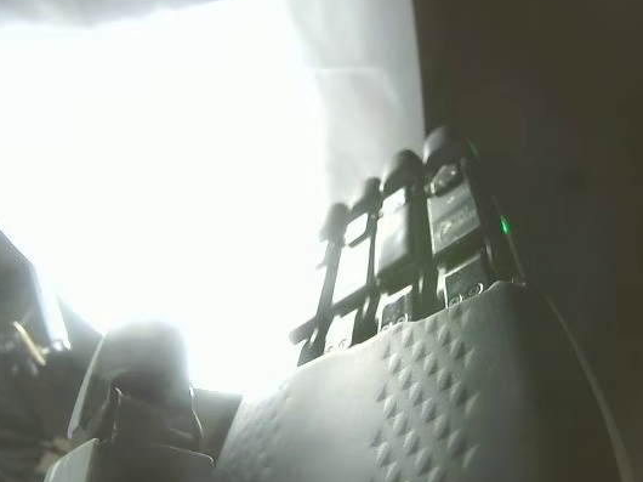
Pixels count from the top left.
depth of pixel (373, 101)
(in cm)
32.5 cm.
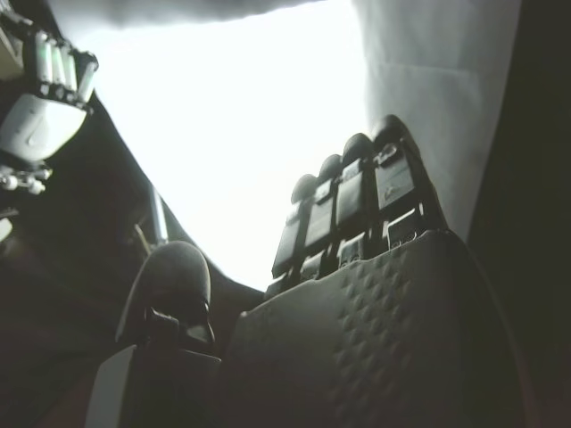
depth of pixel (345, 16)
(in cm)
27.5 cm.
